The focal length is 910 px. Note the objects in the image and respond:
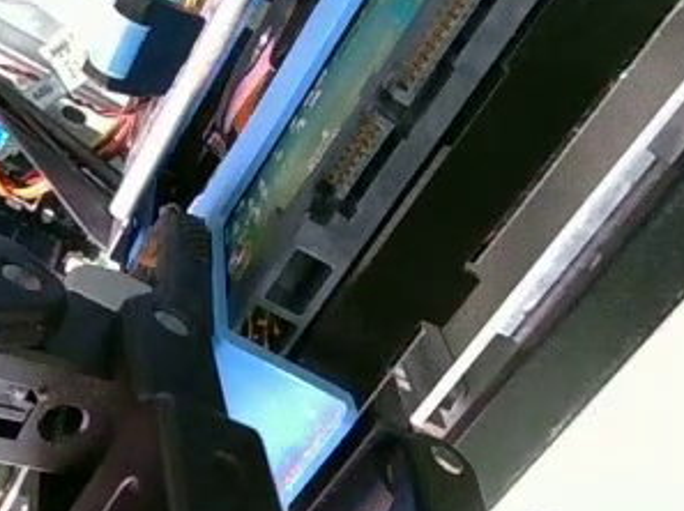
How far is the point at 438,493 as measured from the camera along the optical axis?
116 millimetres

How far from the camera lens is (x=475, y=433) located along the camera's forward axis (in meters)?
0.199

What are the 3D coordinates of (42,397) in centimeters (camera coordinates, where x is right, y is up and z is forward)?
(-3.6, -1.7, 10.6)

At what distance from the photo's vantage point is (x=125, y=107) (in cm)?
26.9

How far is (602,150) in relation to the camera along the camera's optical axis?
192 mm

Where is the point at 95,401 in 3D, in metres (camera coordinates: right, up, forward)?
(-0.030, -0.018, 0.108)

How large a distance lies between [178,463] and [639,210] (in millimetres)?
128

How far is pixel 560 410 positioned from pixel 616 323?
22 mm

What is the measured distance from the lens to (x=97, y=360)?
0.110 meters

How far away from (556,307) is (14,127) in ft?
0.522

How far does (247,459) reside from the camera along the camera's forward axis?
0.089 metres

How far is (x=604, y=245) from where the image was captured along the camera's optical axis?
18.8 cm

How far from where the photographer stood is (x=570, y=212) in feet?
0.625

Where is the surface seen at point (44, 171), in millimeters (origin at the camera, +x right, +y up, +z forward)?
(-85, 25, 257)

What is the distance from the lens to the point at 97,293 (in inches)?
4.91

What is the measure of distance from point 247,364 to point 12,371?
41 millimetres
